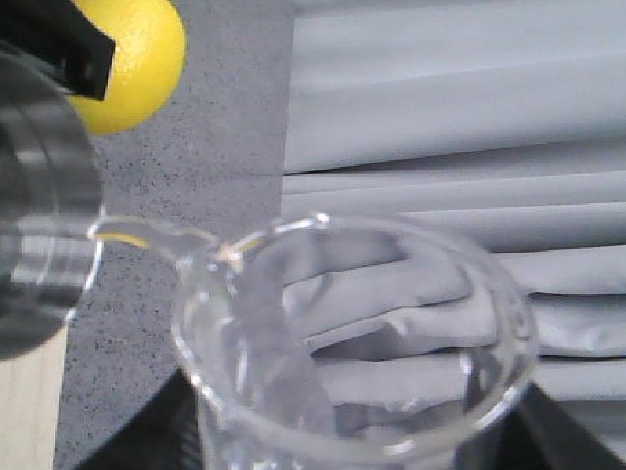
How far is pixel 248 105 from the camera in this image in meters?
0.63

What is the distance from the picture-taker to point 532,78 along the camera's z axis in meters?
0.65

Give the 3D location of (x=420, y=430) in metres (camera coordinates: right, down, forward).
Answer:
(0.018, 0.032, 0.110)

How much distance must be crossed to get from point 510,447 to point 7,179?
93 mm

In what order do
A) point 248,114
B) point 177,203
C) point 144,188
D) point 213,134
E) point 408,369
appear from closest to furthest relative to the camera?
point 408,369, point 144,188, point 177,203, point 213,134, point 248,114

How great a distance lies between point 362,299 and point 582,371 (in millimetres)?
497

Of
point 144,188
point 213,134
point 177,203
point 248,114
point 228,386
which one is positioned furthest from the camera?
point 248,114

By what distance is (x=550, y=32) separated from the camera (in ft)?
2.27

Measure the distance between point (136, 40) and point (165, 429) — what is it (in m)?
0.26

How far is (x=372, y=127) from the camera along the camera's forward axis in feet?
2.27

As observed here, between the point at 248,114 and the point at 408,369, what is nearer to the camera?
the point at 408,369

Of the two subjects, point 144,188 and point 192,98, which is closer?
point 144,188

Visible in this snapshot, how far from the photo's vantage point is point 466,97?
2.186 ft

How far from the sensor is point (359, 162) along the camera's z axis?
70.0 centimetres

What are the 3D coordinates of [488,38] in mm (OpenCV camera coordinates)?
(187, -210, 710)

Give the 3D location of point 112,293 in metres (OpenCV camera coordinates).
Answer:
(-0.122, 0.036, 0.425)

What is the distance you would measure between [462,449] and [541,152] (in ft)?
2.01

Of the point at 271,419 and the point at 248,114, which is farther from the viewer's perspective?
the point at 248,114

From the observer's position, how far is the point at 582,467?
3.13 inches

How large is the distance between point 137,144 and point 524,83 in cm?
38.6

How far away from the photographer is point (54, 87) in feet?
0.39

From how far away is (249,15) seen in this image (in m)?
0.64

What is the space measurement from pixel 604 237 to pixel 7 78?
57.2cm
